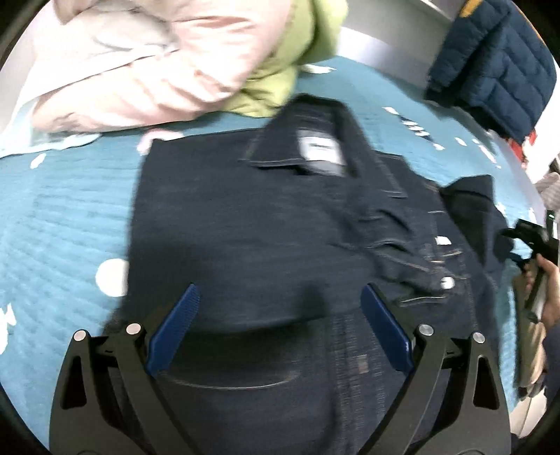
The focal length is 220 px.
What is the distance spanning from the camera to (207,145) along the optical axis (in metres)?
0.227

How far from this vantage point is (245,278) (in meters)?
0.158

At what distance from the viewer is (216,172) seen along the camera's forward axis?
206 mm

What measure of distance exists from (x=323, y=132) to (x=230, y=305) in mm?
251

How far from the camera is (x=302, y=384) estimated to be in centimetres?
12.5

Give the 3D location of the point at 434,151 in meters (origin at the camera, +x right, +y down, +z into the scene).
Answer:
(0.328, -0.156, 0.349)

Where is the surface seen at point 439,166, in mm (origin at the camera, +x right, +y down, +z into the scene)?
(308, -113, 320)

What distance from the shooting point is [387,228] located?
0.196 meters

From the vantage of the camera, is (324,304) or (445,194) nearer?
(324,304)

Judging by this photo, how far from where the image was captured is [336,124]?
285 mm

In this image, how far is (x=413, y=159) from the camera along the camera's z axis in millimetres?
305

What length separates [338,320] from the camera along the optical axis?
0.154m

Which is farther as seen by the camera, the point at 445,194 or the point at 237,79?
the point at 445,194

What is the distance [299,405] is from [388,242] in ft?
0.536

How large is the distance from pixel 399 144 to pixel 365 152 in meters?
0.126

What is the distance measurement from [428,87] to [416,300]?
2.175ft

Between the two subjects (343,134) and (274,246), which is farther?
(343,134)

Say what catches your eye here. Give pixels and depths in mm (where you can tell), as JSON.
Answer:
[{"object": "pink padded garment", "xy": [140, 70], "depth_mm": 173}, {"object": "navy quilted jacket", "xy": [497, 70]}, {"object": "teal quilted bedspread", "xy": [63, 217]}, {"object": "dark navy denim jacket", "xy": [245, 217], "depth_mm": 185}]
